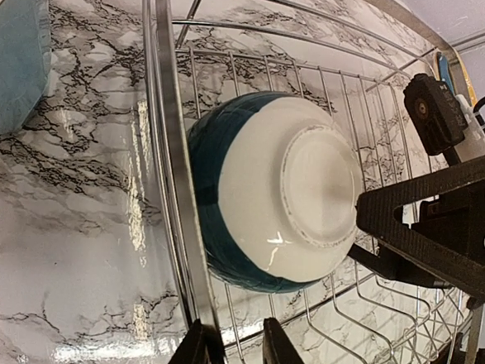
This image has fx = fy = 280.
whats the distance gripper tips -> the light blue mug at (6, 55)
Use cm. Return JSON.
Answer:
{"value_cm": 12.8}
